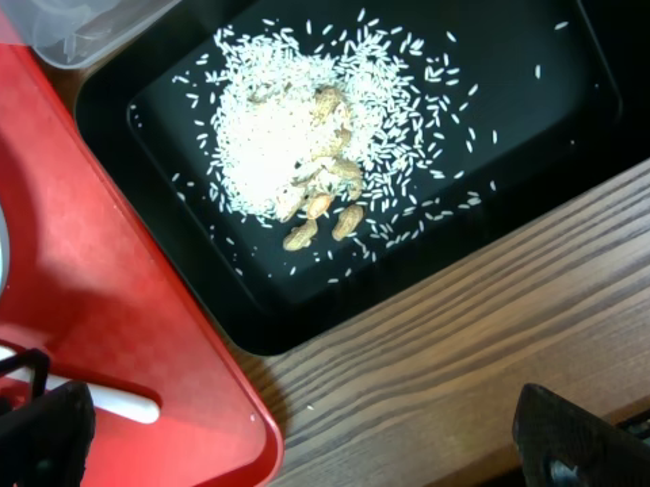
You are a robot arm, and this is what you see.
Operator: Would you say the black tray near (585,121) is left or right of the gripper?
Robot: right
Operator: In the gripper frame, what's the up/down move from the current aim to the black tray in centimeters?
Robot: 3.1 centimeters up
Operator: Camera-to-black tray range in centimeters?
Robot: 24.7 centimeters
